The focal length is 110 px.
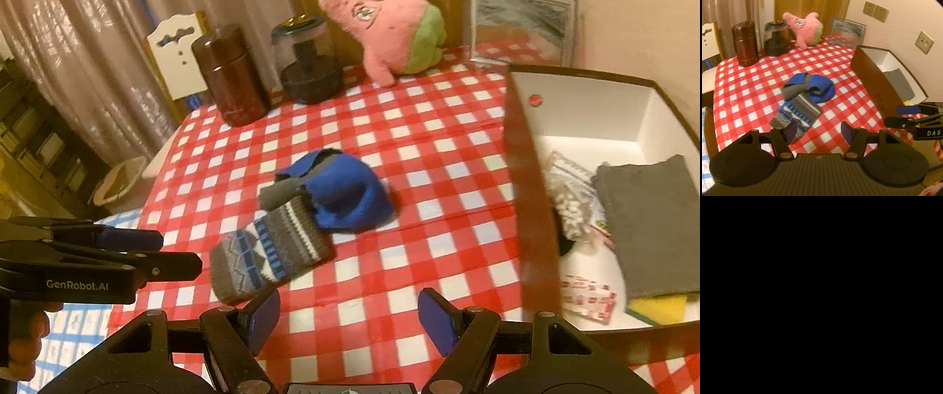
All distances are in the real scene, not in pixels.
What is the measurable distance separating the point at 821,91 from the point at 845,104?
0.12 metres

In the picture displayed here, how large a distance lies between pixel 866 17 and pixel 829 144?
2.364 feet

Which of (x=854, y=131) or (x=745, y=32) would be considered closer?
(x=854, y=131)

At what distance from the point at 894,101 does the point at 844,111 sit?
172 millimetres

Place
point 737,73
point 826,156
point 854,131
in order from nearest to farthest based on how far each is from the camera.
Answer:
1. point 826,156
2. point 854,131
3. point 737,73

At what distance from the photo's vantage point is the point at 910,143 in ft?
0.98

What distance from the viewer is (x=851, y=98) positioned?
0.40m

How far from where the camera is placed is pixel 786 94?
329 millimetres

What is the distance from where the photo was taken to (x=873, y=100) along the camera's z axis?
15.67 inches

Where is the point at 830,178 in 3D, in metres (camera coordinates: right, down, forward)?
(0.005, 0.039, 0.042)

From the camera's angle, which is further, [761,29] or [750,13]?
[761,29]

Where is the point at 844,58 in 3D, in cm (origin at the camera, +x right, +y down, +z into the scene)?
(13.1, -19.6, 55.6)

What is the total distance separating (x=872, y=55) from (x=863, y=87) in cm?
20.1

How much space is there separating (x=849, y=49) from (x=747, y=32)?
56.6 centimetres

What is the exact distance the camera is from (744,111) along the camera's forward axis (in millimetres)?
295

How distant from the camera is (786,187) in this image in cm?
3.6

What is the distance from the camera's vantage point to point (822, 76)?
36.3cm

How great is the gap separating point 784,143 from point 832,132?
10.14 inches

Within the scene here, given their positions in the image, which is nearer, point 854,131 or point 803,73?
point 854,131

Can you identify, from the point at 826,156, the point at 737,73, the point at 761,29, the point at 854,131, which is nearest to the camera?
the point at 826,156

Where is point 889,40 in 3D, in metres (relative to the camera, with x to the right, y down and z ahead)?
(0.395, -0.310, 0.486)

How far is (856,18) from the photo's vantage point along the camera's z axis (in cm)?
59.5

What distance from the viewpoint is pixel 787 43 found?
1.611 ft
